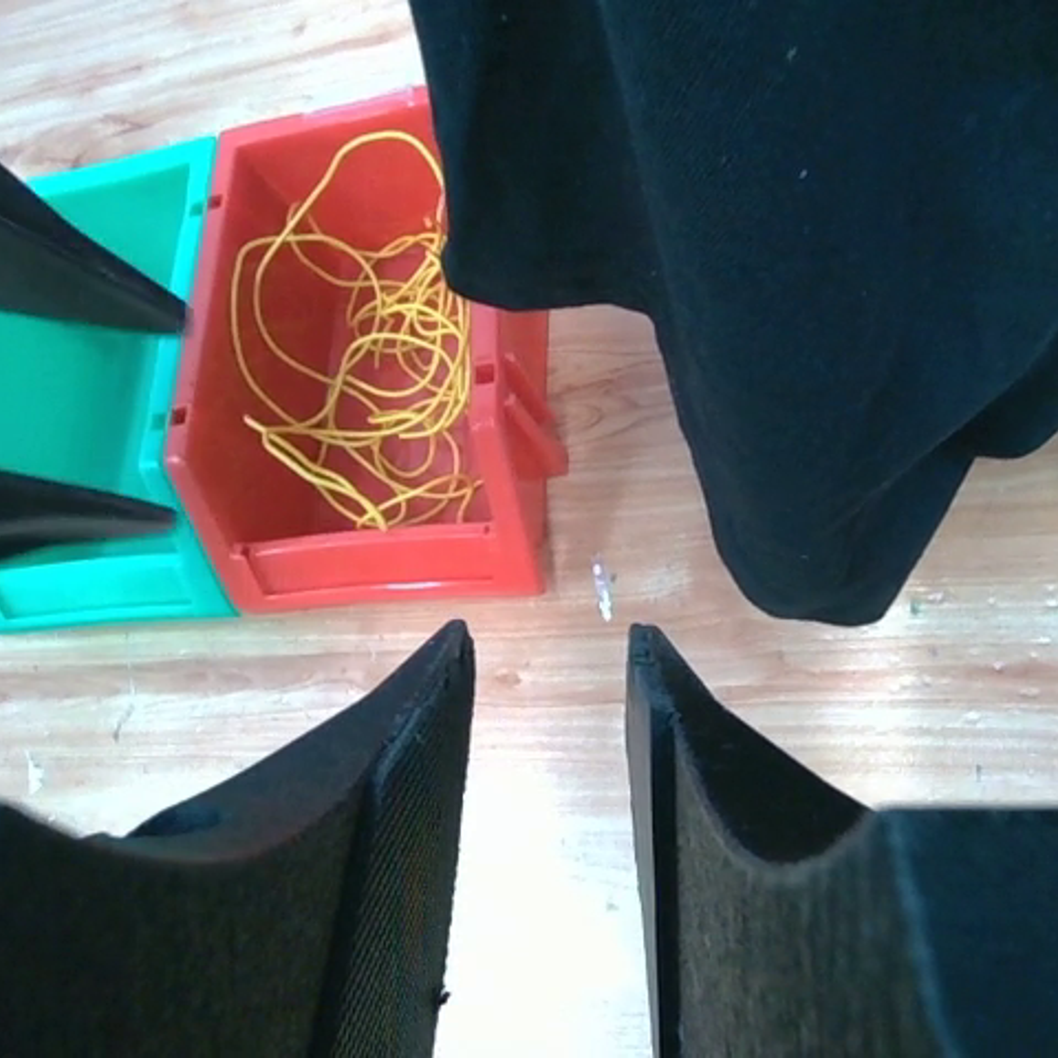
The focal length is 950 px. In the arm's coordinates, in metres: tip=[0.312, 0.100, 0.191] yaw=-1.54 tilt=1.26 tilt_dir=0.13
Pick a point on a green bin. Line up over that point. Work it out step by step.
Green bin: at (45, 406)
Spot straight below the gripper: (732, 777)
Gap right in the image ≈ -0.284 m
Gap up in the image ≈ 0.161 m
Image right, in the arm's axes = (cos(yaw), sin(yaw)) = (cos(-1.54), sin(-1.54)) = (0.031, -1.000)
Image up, in the arm's axes = (-sin(yaw), cos(yaw)) = (1.000, 0.031)
Move = gap right × image right + gap up × image up = -0.284 × (0.031, -1.000) + 0.161 × (1.000, 0.031) = (0.152, 0.289) m
Goal = tip + move = (0.312, 0.100) + (0.152, 0.289) = (0.464, 0.389) m
Distance to move = √(0.152² + 0.289²) = 0.327 m
Lined up to begin with (within 0.02 m)? 0.327 ≥ 0.02, so no
